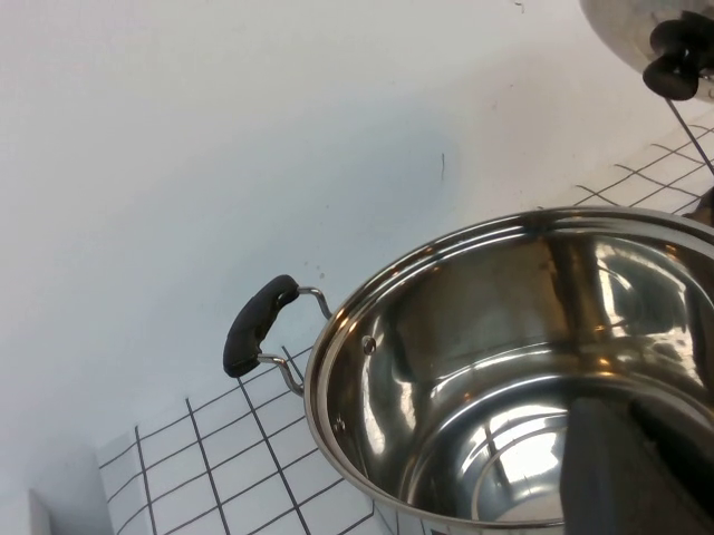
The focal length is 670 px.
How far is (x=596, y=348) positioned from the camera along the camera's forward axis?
45.0 centimetres

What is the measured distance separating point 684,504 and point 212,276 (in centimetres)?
53.6

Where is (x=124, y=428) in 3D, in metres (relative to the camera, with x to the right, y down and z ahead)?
(-0.206, 0.137, 0.611)

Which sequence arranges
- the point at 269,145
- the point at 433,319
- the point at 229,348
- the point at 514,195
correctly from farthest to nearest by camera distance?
the point at 514,195 > the point at 269,145 > the point at 433,319 > the point at 229,348

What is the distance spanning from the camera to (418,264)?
44.3cm

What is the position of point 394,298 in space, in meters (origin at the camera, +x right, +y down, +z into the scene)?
(0.027, 0.014, 0.438)

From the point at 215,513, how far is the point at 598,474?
453mm

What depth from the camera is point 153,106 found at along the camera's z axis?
512 mm

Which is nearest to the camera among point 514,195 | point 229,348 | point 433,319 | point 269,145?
point 229,348

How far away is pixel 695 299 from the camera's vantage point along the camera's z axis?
376 mm

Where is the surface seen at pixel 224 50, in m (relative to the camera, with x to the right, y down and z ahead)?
(-0.098, -0.173, 0.517)

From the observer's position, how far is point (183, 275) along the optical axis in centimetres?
57.7

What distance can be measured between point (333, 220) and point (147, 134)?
0.588 feet

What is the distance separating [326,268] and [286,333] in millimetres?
74

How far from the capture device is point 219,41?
512 millimetres

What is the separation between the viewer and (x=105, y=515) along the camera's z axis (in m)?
0.634

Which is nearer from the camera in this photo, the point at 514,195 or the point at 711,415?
the point at 711,415

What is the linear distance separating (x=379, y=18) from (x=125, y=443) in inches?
16.80

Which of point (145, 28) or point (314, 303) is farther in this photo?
point (314, 303)

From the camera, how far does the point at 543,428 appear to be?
0.456 meters

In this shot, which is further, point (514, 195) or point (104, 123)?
point (514, 195)

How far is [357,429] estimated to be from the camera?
1.315 feet

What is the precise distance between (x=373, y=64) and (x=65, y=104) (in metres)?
0.245
